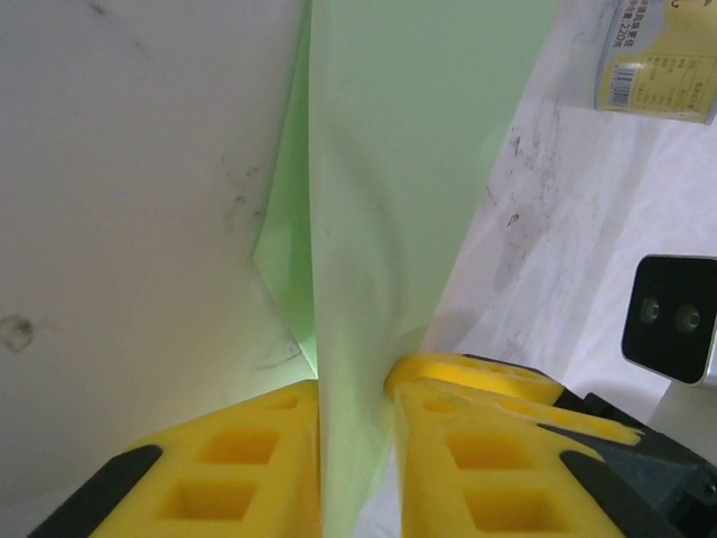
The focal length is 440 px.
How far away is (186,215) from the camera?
0.07 metres

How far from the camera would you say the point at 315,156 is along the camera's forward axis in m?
0.09

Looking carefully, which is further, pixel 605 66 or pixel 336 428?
pixel 605 66

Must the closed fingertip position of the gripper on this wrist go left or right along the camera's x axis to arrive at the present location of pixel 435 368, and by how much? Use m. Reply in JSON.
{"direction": "right", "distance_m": 0.026}

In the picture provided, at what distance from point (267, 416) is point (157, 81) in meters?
0.05

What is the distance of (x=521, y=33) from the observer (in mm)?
150

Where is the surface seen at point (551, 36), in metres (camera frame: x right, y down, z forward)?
(0.079, -0.093, 0.175)

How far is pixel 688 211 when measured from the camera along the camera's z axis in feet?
1.82

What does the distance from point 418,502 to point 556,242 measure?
0.29m

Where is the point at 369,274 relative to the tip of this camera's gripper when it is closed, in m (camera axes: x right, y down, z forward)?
(0.002, -0.028, 0.024)

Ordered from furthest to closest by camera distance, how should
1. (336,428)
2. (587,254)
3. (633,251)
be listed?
1. (633,251)
2. (587,254)
3. (336,428)

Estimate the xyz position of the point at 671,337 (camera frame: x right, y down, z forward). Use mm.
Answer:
(108, 24, 149)

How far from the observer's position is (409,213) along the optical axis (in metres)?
0.13

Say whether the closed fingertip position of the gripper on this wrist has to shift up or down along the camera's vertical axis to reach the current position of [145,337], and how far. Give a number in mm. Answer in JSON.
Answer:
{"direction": "up", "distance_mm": 18}

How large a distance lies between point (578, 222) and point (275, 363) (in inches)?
13.57

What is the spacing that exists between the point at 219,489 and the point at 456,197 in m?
0.12

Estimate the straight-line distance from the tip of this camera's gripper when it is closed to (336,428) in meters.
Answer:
0.04

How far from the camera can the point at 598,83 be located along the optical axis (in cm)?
26.0

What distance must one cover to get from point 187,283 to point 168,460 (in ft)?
0.09

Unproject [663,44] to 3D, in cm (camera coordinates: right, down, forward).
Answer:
(16.5, -12.0, 23.3)

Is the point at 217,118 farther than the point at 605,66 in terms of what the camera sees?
No

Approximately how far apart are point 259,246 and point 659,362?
14.7cm

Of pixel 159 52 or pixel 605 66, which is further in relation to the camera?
pixel 605 66

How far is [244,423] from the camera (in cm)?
7.1

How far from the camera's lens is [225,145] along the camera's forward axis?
0.07 meters

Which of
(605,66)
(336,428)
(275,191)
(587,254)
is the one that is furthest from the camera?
(587,254)

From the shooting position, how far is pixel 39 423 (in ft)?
0.20
